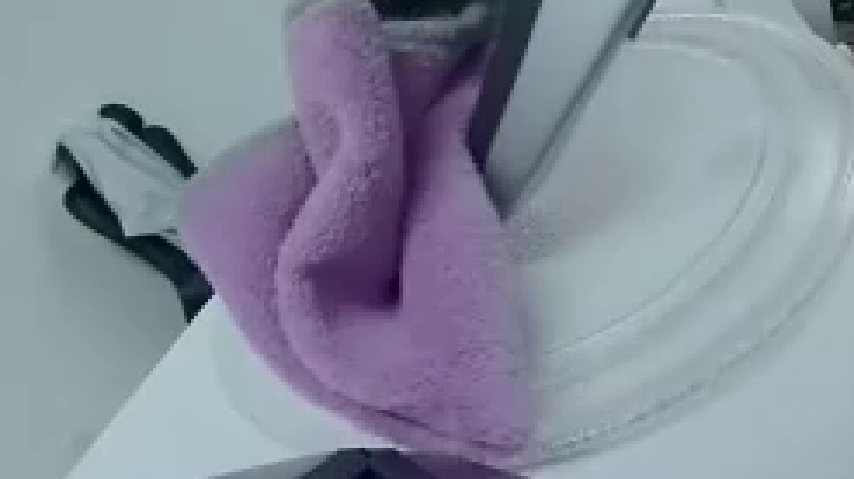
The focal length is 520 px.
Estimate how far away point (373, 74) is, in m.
0.108
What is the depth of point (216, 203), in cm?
12.3
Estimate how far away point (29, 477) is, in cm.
134.8
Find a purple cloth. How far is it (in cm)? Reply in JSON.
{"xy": [348, 234], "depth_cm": 11.2}
